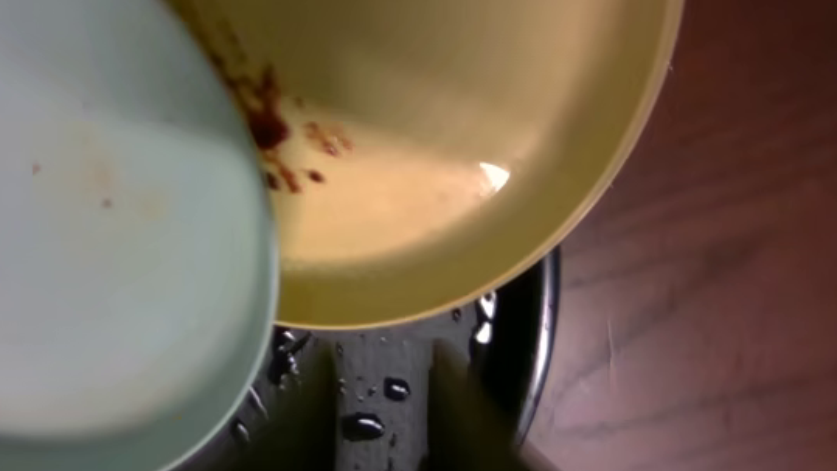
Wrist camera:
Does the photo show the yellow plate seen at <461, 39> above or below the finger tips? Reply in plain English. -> The yellow plate seen at <461, 39> appears above the finger tips in the photo.
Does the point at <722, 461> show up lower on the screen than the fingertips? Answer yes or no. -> Yes.
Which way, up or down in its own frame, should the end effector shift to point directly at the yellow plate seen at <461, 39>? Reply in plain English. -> In the gripper's frame, pointing straight at the yellow plate seen at <461, 39> requires the gripper to move up.
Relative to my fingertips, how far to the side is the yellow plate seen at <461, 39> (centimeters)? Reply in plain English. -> The lateral offset of the yellow plate seen at <461, 39> from the gripper fingertips is 2.3 cm to the right.
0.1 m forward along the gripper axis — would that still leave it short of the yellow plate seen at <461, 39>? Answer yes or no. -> no
